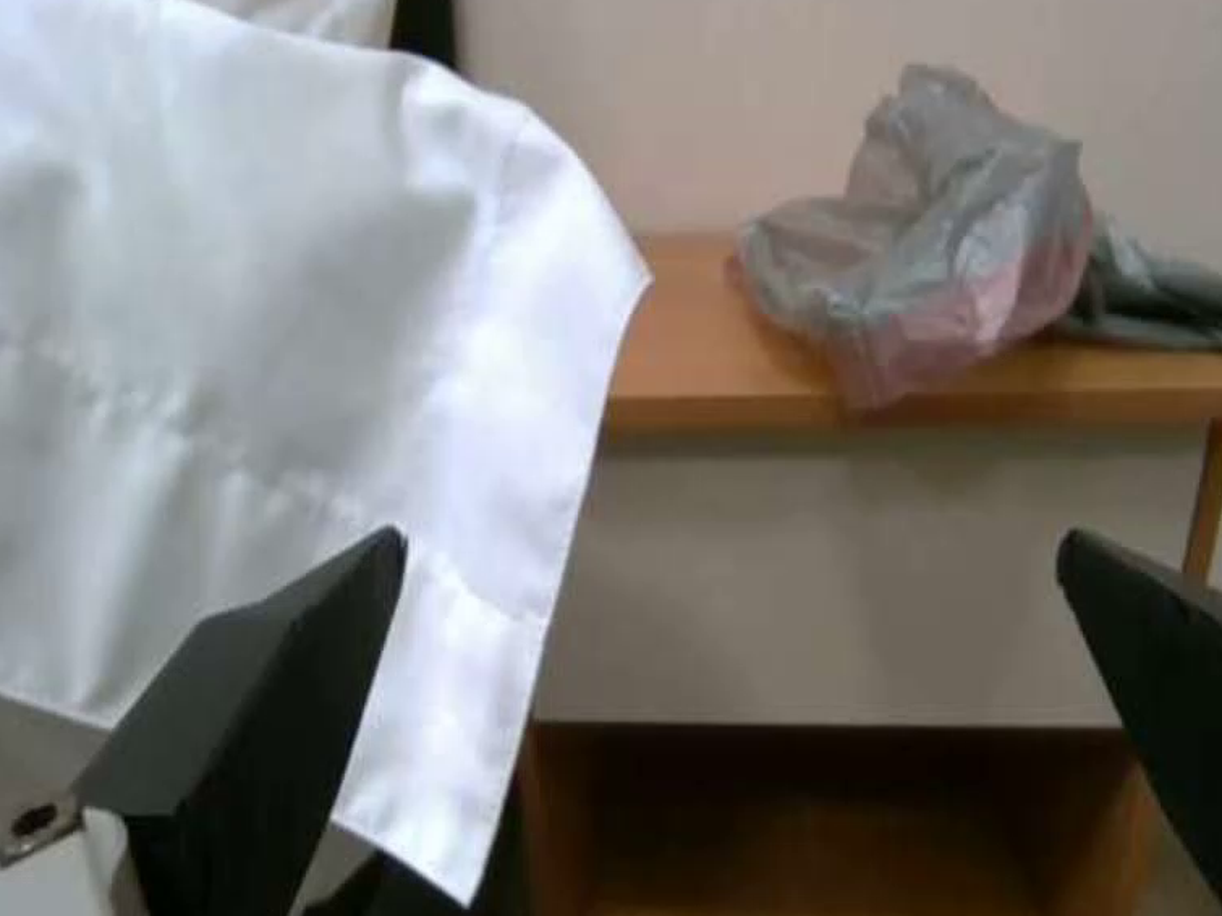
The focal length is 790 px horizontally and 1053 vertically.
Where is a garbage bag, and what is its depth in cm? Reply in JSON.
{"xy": [949, 253], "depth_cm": 31.4}
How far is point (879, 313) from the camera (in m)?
0.322
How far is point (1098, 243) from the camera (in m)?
0.397
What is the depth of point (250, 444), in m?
0.150
